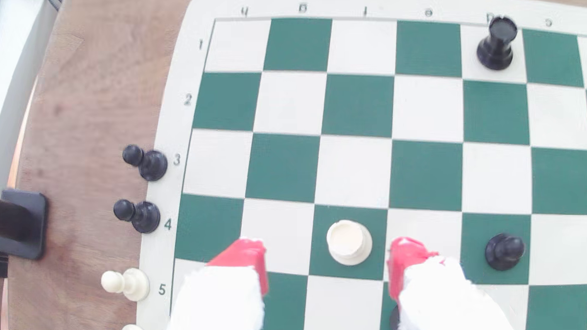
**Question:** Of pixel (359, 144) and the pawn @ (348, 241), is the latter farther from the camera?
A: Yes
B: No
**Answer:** B: No

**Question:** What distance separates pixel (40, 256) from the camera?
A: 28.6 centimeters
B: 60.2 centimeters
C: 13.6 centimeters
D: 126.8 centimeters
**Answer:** A: 28.6 centimeters

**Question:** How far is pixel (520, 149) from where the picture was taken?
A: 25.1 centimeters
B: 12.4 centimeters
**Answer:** A: 25.1 centimeters

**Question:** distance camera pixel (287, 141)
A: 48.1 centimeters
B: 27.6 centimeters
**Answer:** B: 27.6 centimeters

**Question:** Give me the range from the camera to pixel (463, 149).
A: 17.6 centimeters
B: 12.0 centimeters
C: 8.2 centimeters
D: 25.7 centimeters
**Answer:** D: 25.7 centimeters

